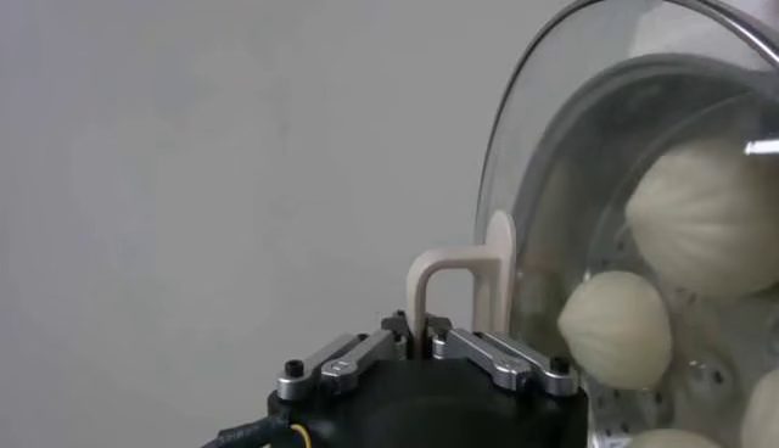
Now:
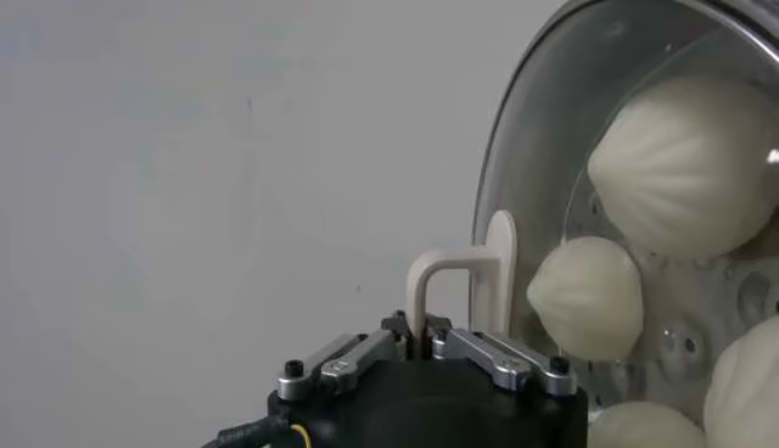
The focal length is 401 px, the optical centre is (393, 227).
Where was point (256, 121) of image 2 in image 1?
[289, 144]
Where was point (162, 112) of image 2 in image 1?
[200, 133]
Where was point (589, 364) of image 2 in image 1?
[615, 391]
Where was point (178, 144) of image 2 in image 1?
[213, 163]
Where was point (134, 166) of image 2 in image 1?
[170, 182]
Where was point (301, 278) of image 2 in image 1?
[323, 297]
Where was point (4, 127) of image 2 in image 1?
[52, 142]
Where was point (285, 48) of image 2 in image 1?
[320, 77]
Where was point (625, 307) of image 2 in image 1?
[653, 338]
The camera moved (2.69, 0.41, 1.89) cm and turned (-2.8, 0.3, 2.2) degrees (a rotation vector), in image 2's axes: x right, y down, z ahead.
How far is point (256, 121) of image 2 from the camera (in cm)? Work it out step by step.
In image 1: (289, 144)
Lens distortion: small
Without the rotation = (289, 144) rotated by (2.8, -0.3, -2.2) degrees = (282, 127)
Shift in x = 282 - 256 = 26 px
Pixels from centre = 282 - 393 = -111 px
Depth = (focal length × move right - pixels from centre × move ahead) / shift = (401 × 2.69 - (-111) × 1.89) / 26 = (1078.69 - (-209.79)) / 26 = 1288.48 / 26 = 49.6 cm
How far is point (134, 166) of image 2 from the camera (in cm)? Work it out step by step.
In image 1: (170, 182)
Lens distortion: small
Without the rotation = (170, 182) rotated by (2.8, -0.3, -2.2) degrees = (164, 171)
Shift in x = 164 - 134 = 30 px
Pixels from centre = 164 - 393 = -229 px
Depth = (focal length × move right - pixels from centre × move ahead) / shift = (401 × 2.69 - (-229) × 1.89) / 30 = (1078.69 - (-432.81)) / 30 = 1511.5 / 30 = 50.4 cm
